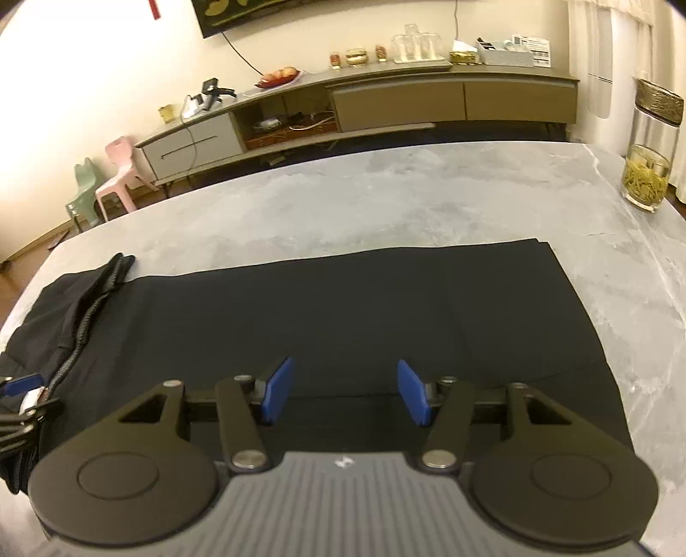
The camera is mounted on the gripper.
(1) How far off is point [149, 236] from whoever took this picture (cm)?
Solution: 44.0
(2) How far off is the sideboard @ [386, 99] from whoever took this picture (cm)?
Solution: 122.1
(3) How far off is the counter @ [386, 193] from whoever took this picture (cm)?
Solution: 37.1
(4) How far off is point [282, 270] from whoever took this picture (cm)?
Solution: 29.5
